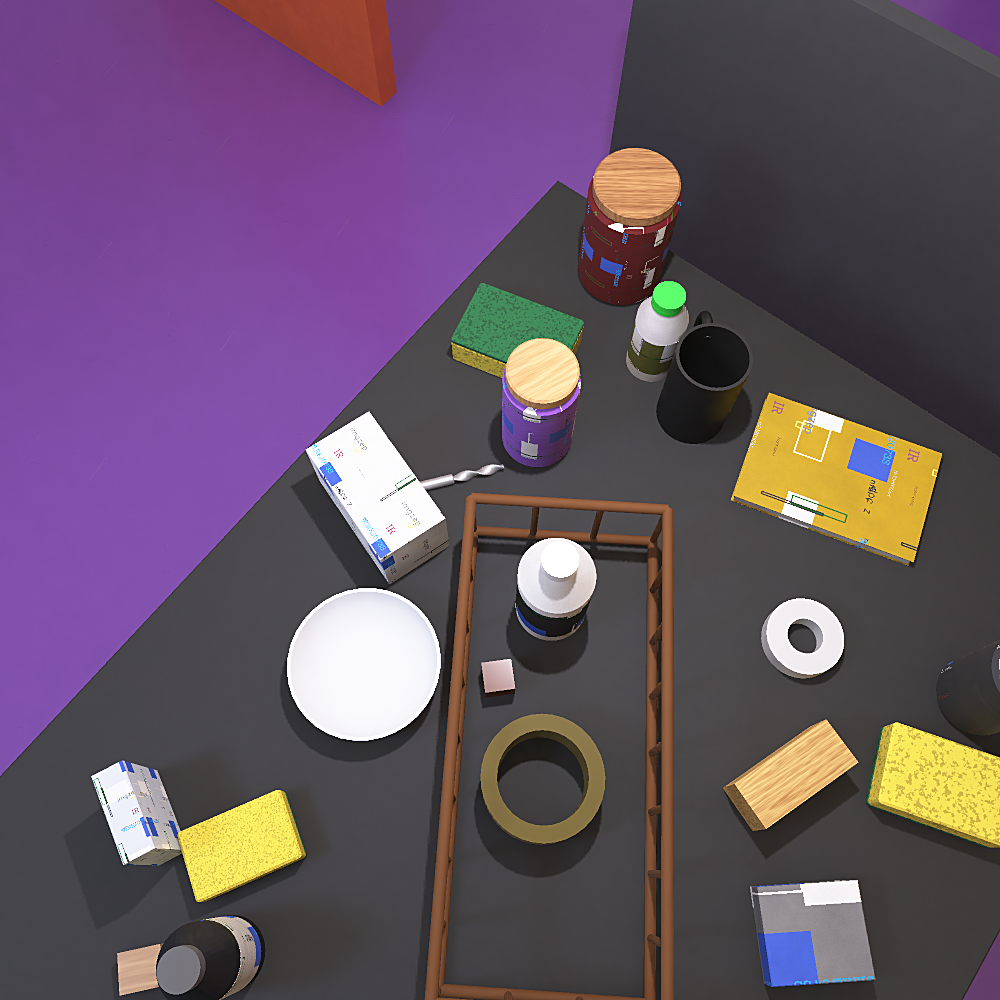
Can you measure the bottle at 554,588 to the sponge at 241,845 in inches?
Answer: 13.2 inches
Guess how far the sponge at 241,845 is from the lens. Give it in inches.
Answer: 31.0 inches
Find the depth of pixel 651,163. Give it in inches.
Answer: 35.2 inches
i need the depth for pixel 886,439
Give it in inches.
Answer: 36.9 inches
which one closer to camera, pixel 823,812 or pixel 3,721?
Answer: Pixel 823,812
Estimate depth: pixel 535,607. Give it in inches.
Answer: 31.0 inches
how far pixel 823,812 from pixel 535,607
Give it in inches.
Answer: 12.2 inches
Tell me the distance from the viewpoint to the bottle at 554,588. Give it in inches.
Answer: 30.3 inches
